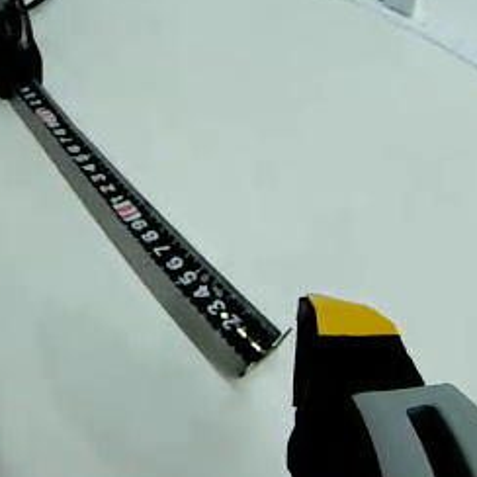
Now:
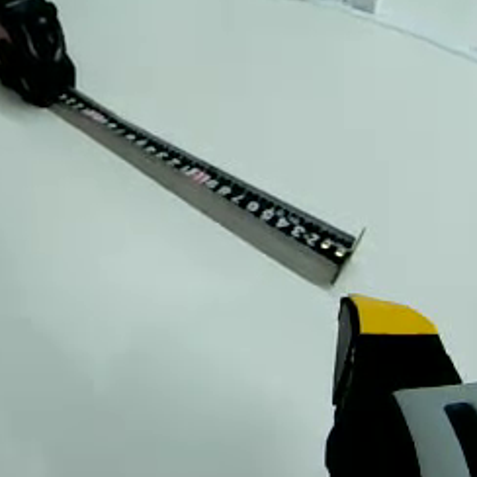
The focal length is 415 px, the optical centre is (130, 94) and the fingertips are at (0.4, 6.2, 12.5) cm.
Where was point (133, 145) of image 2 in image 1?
[73, 160]
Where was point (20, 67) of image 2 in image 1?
out of view
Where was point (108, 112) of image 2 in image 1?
[63, 114]
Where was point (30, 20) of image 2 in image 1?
out of view
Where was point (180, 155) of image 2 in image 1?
[118, 181]
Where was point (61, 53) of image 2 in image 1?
[28, 41]
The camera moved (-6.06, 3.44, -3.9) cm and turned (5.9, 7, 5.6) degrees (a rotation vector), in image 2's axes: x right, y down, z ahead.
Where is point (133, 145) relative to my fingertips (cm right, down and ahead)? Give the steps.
Same point in image 1: (73, 160)
Lens distortion: small
With the camera's turn undone = (73, 160) rotated by (-5.9, -7, -5.6) degrees = (28, 215)
Shift in x = 28 - 133 = -105 px
Pixels from centre = 28 - 130 = -102 px
Depth = (focal length × move right - pixels from centre × move ahead) / shift = (415 × (-6.06) - (-102) × (-3.9)) / (-105) = (-2514.9 - 397.8) / (-105) = -2912.7 / (-105) = 27.7 cm
Right of the camera = (x - centre x) × depth / focal length = (133 - 130) × 27.7 / 415 = 0.2 cm
Down from the camera = (y - centre y) × depth / focal length = (145 - 94) × 27.7 / 415 = 3.4 cm
From the fingertips = (right, down, depth) - fingertips = (0.2, 3.4, 27.7) - (0.4, 6.2, 12.5) = (-0.2, -2.8, 15.2) cm
Would the fingertips close on that exact spot? no
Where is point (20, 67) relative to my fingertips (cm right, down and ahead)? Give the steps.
Same point in image 1: out of view, so can't triangulate
Depth ≈ 33.1 cm
Right of the camera ≈ -9.0 cm
Down from the camera ≈ -2.2 cm
From the fingertips = (right, down, depth) - fingertips = (-9.0, -2.2, 33.1) - (0.4, 6.2, 12.5) = (-9.4, -8.4, 20.6) cm
Would the fingertips close on that exact spot? no
